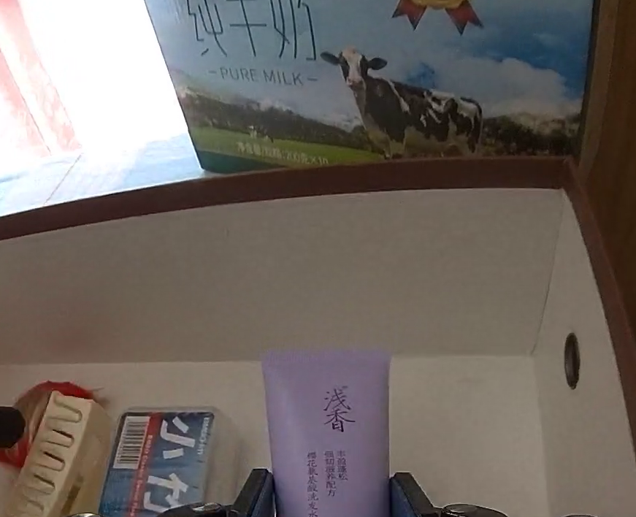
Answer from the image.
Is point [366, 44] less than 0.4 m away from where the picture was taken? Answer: yes
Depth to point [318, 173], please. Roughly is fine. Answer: 0.19 m
